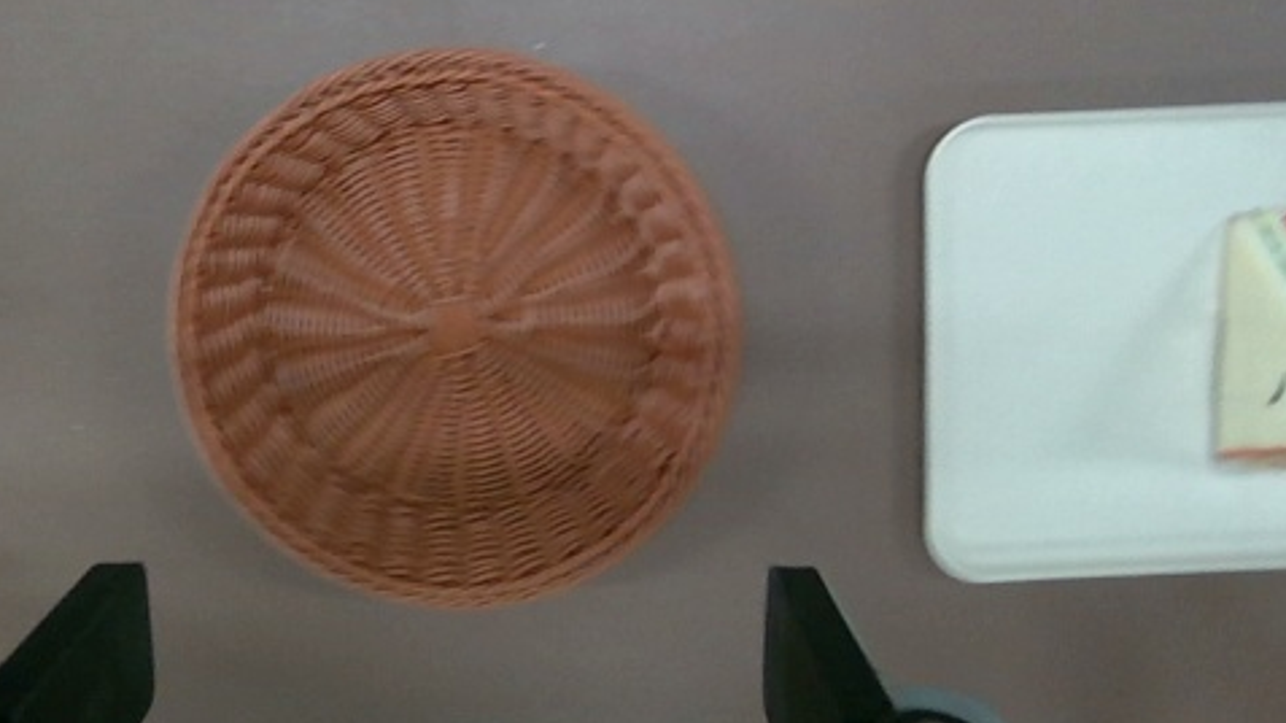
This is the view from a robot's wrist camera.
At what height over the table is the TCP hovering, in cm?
The drop is 42.8 centimeters.
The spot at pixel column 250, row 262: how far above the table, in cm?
Its height is 2.6 centimeters.
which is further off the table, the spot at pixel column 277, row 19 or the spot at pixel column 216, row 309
It's the spot at pixel column 216, row 309.
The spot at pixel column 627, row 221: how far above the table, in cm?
Its height is 1.8 centimeters.
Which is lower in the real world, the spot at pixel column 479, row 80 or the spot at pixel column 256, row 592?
It's the spot at pixel column 256, row 592.
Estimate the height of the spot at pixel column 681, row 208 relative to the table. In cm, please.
It's 5.8 centimeters up.
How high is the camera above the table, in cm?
It's 58.5 centimeters up.
